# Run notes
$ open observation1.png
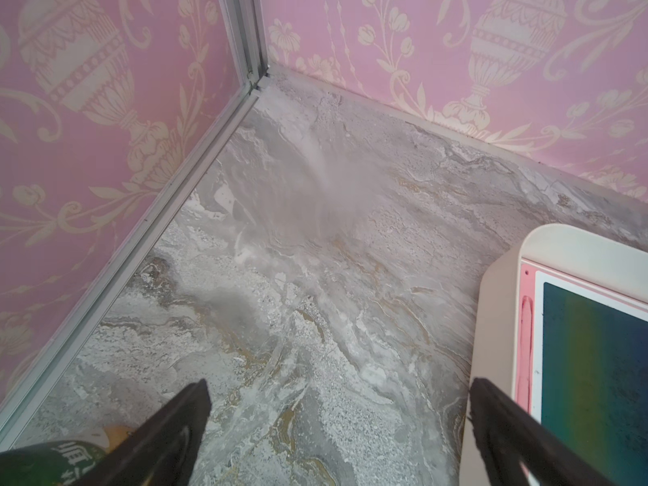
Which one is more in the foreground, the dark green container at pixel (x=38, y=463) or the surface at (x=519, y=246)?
the dark green container at pixel (x=38, y=463)

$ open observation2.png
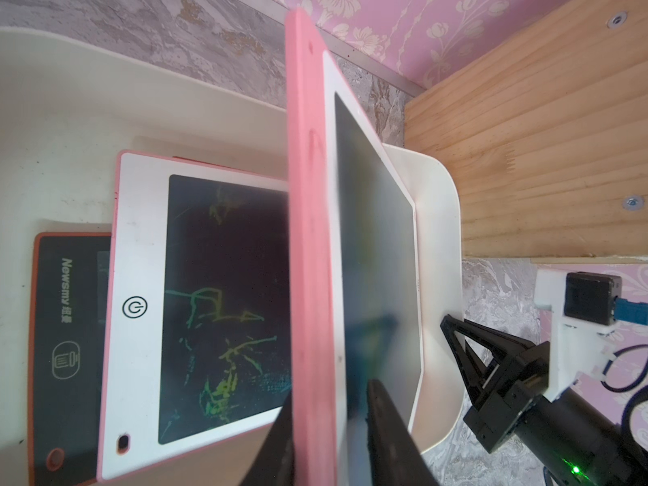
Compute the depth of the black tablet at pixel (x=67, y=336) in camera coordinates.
17.3 centimeters

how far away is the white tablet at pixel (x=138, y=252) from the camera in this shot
18.7 centimeters

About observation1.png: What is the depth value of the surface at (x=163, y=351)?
25.1 centimeters

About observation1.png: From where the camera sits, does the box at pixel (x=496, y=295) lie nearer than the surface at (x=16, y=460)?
no

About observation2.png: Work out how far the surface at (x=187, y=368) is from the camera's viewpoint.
19.7 centimeters

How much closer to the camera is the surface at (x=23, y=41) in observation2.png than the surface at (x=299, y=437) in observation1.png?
10.2 centimeters

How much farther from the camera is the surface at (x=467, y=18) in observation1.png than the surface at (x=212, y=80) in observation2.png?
4.4 centimeters

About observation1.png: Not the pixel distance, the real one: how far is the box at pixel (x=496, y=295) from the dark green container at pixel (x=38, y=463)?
31.5 centimeters

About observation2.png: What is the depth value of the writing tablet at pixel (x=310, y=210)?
7.2 centimeters

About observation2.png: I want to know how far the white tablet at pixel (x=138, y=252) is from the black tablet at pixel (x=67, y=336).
5.8 centimeters

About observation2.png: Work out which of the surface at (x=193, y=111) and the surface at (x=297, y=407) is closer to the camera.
the surface at (x=297, y=407)

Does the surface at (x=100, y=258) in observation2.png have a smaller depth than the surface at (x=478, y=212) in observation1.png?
yes

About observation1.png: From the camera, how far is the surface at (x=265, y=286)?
27.4 centimeters

